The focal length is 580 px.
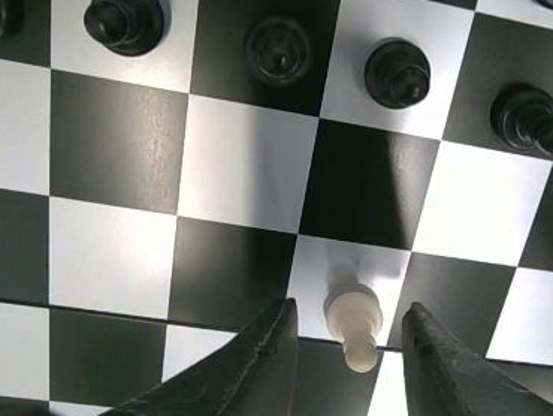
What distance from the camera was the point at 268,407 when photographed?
104mm

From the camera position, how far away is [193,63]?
0.14m

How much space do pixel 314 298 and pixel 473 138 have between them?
0.06 metres

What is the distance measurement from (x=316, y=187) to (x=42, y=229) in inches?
2.79

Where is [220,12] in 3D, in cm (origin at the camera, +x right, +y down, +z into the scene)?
(-1.2, -4.4, 13.7)

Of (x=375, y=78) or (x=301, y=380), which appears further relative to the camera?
(x=301, y=380)

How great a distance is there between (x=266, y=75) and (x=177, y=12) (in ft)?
0.09

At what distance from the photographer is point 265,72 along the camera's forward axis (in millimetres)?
131

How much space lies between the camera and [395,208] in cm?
15.3

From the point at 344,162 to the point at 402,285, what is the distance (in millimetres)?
40

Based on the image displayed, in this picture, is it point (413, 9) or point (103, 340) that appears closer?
point (413, 9)

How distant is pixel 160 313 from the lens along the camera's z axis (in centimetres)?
16.6

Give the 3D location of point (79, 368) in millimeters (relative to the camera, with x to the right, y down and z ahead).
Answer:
(-56, 46, 173)

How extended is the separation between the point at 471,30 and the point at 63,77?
0.10m

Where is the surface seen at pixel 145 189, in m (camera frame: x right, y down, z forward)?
(-0.032, -0.005, 0.153)

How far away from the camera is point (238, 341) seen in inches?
4.40

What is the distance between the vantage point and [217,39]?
13.9cm

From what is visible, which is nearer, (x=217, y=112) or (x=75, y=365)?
(x=217, y=112)

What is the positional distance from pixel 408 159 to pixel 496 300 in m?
0.05

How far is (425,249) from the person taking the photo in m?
0.16

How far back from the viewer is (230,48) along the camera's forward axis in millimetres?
140
